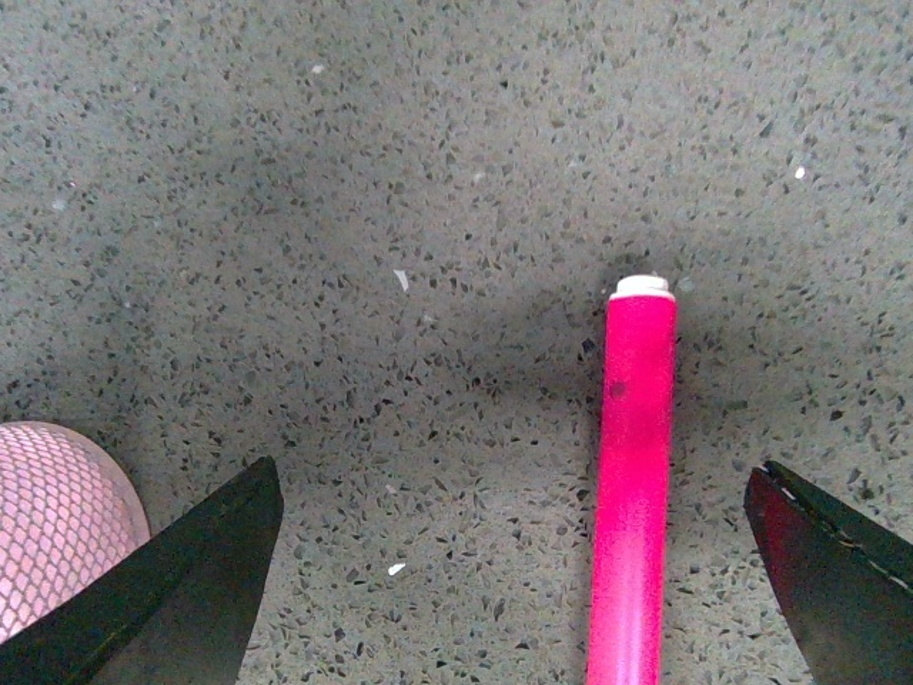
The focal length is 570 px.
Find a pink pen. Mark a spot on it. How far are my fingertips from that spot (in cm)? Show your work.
Where the fingertips would meet: pixel (501, 477), depth ≈ 10.0 cm
Pink pen: pixel (629, 543), depth ≈ 11.6 cm
Forward = object depth - fingertip depth = 11.6 - 10.0 = 1.6 cm
Right of the fingertips ≈ 2.8 cm
Down from the fingertips ≈ 1.7 cm
Total distance = sqrt(forward^2 + right^2 + down^2) = sqrt(1.6^2 + 2.8^2 + 1.7^2) = 3.6 cm
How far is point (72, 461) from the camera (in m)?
0.139
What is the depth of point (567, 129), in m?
0.142
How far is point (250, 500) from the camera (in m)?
0.086
